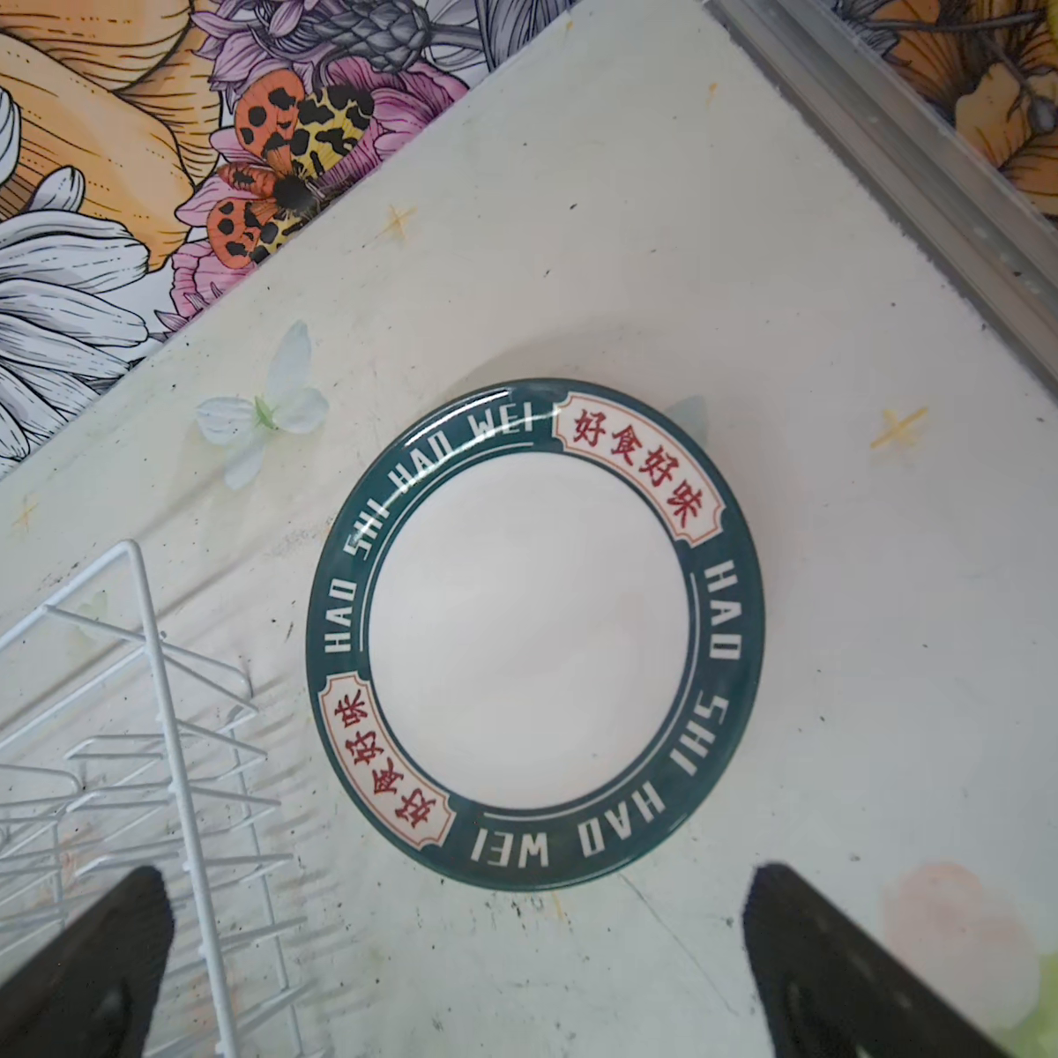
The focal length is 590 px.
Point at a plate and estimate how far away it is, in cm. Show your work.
Pixel: (536, 626)
Opposite edges: (309, 612), (760, 657)
Size in pixels = √((760 - 309)² + (657 - 612)²) = 453 px
Real size ≈ 19.7 cm
Distance from the camera = focal length × real size / size in pixels = 590 × 19.7 / 453 = 25.7 cm
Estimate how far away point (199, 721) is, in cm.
36.2
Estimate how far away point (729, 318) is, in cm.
27.8
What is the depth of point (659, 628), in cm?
24.2
